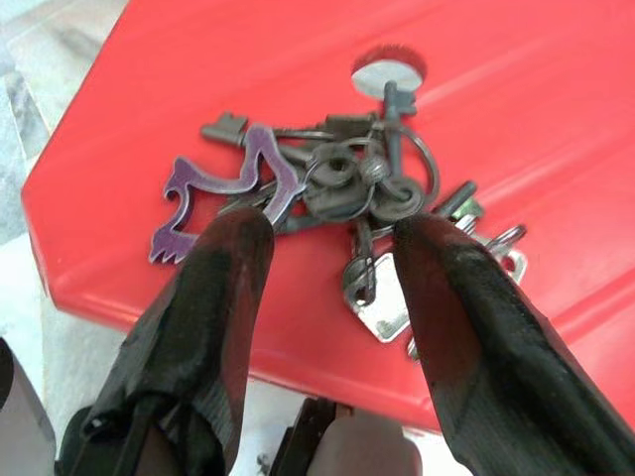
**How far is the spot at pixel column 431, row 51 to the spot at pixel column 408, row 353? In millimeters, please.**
It's about 123 millimeters.

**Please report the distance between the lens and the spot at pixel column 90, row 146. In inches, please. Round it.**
Close to 6 inches.

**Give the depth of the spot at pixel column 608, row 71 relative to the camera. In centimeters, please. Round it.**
16 centimeters or so.

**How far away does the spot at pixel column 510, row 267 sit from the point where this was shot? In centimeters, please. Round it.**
The camera is 13 centimeters from the spot at pixel column 510, row 267.

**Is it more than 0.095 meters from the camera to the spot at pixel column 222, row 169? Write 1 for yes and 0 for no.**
1

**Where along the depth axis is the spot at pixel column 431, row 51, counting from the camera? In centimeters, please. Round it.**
I'd say 17 centimeters.

